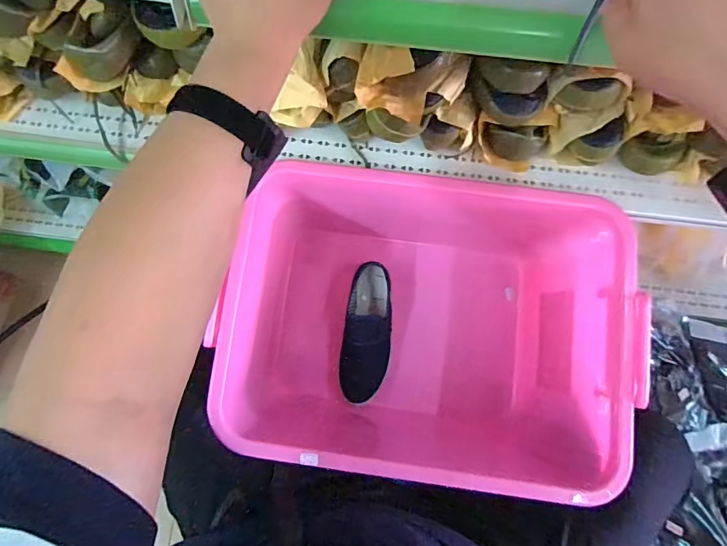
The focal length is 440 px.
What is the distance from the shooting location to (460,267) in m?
0.901

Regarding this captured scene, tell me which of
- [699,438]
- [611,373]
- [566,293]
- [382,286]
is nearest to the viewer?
[611,373]

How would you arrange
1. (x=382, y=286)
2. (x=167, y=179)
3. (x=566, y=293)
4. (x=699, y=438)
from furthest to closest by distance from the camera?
(x=699, y=438), (x=382, y=286), (x=566, y=293), (x=167, y=179)

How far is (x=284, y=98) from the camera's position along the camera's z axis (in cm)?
48.0

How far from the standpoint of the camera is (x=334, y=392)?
843 millimetres

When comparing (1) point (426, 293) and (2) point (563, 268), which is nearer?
(2) point (563, 268)

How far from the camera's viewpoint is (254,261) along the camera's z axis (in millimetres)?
635

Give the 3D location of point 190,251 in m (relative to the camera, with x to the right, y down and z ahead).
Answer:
(-0.104, -0.013, 0.252)

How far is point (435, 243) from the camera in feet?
2.895

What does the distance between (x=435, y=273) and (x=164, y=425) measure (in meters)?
0.702

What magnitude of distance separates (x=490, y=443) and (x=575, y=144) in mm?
555

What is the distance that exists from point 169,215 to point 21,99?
587 millimetres

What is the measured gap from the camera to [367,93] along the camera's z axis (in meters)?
0.499

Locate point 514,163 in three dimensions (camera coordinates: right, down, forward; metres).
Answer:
(0.213, -0.158, 0.632)

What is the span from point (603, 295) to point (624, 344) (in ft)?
0.248

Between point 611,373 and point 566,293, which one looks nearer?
point 611,373

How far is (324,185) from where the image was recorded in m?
0.705

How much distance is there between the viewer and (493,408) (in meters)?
0.873

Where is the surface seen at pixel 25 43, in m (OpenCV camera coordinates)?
(-0.437, -0.297, 0.517)

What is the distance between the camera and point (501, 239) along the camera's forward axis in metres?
0.876

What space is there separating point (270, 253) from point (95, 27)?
15.15 inches

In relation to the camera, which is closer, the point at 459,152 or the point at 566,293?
the point at 459,152

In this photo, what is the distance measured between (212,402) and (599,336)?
1.760ft
